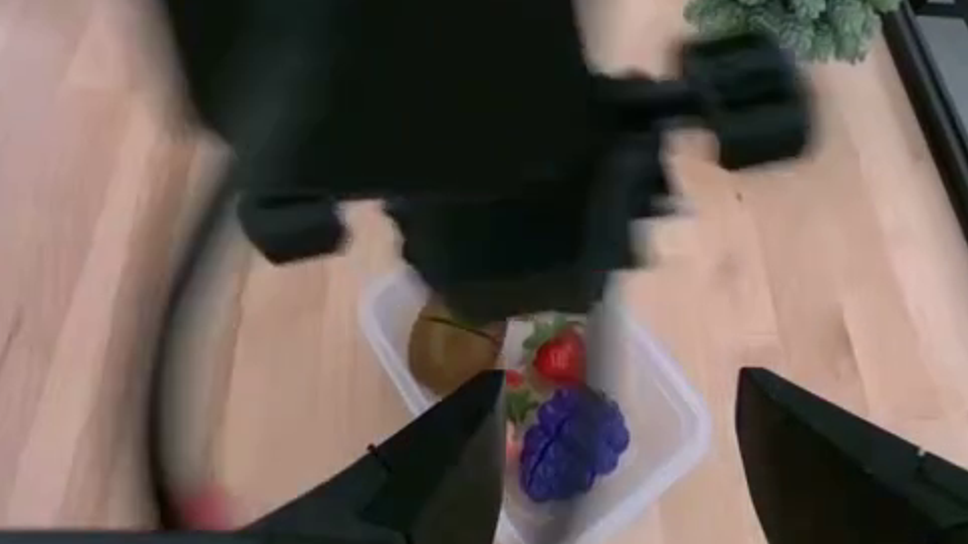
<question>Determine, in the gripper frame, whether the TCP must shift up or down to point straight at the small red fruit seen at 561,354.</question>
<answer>down</answer>
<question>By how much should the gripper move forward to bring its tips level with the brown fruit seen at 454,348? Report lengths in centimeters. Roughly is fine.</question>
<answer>20 cm</answer>
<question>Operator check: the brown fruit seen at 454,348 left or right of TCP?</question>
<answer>left</answer>
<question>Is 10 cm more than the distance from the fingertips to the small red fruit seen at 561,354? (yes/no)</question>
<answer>no</answer>
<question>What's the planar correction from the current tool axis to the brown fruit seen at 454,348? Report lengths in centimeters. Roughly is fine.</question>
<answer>6 cm to the left, 9 cm down</answer>
